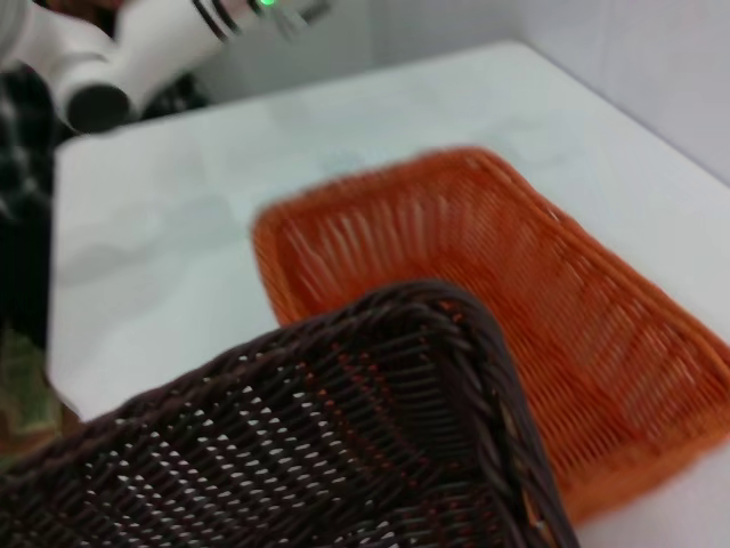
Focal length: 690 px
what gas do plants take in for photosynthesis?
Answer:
plants take in carbon dioxide for photosynthesis.
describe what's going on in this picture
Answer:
a dark brown woven basket is up close in the foreground, with an empty orange one behind it on a white table. at the top left there's a blurry white piece of equipment with a small green light, and the background is out of focus.
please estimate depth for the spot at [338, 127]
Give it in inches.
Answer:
31.8 inches
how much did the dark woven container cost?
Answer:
i can't tell its price from a photo.
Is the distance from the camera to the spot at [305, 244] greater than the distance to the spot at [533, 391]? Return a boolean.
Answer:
true
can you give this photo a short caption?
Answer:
two woven baskets, one dark and one orange, at a white table.
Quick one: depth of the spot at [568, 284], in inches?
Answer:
19.6 inches
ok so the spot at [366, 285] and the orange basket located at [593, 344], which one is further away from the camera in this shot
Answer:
the spot at [366, 285]
